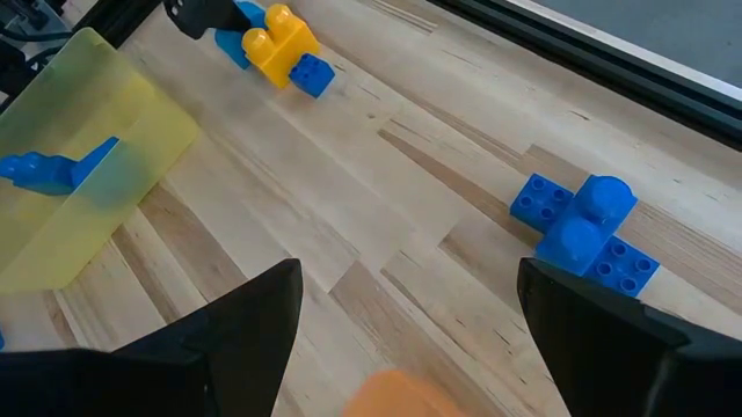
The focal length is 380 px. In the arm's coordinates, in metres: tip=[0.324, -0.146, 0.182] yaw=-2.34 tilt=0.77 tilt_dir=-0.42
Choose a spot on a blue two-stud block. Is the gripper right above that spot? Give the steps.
Blue two-stud block: at (577, 220)
Going straight down, the gripper lands at: (472, 318)
Error right in the picture ≈ 0.072 m
Error up in the picture ≈ 0.051 m
Picture right, in the arm's axes = (cos(yaw), sin(yaw)) = (cos(-2.34), sin(-2.34)) = (-0.696, -0.718)
Picture up, in the arm's axes = (-sin(yaw), cos(yaw)) = (0.718, -0.696)
Move = error right × picture right + error up × picture up = 0.072 × (-0.696, -0.718) + 0.051 × (0.718, -0.696) = (-0.013, -0.087) m
Target = tip + move = (0.324, -0.146) + (-0.013, -0.087) = (0.311, -0.233) m
Length of the move = √((-0.013)² + (-0.087)²) = 0.088 m
Lined up (within 0.02 m)? 0.088 ≥ 0.02, so no
